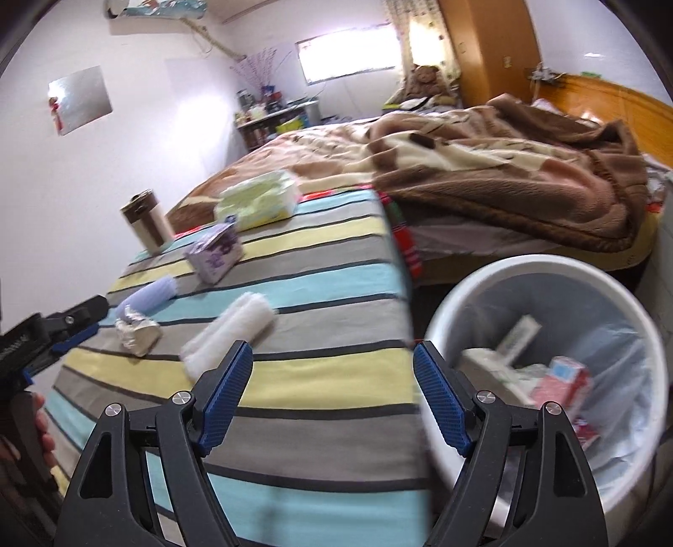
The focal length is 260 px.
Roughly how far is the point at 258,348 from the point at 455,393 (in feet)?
0.578

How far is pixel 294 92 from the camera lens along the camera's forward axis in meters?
2.139

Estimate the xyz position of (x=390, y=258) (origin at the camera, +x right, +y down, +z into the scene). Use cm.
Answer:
(6.3, -2.2, 26.9)

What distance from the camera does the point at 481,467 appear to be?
0.044 metres

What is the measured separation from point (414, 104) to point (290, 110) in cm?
110.6

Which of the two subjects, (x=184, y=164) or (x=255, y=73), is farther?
(x=255, y=73)

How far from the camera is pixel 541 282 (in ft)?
0.637

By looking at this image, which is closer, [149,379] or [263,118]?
[149,379]

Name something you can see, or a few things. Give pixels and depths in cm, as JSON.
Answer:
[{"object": "bin", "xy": [471, 302], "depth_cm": 19.7}]

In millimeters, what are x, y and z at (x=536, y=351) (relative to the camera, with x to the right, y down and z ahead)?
(228, 80, 211)

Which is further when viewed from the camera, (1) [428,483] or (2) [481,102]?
(2) [481,102]

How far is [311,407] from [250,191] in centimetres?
35.6

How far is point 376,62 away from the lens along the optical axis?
1.836m

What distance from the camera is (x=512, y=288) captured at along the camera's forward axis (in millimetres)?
206

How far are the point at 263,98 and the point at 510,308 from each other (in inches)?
111.97

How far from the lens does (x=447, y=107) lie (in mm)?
1717

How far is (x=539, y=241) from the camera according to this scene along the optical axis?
381mm

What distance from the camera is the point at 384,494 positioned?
105 millimetres
